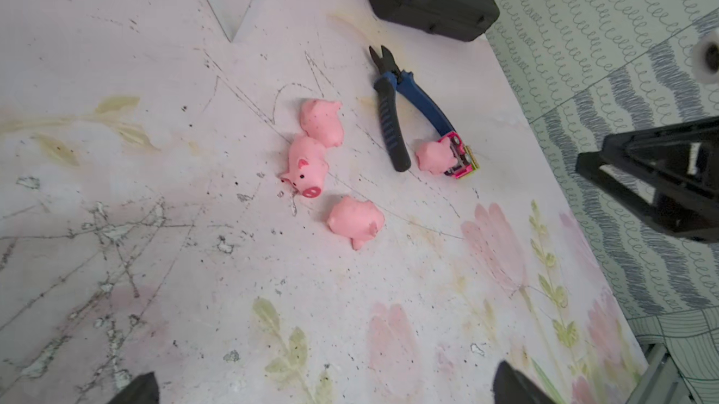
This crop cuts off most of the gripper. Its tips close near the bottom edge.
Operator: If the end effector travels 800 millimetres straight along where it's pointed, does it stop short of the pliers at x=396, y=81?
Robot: no
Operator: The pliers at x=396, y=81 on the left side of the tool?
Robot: no
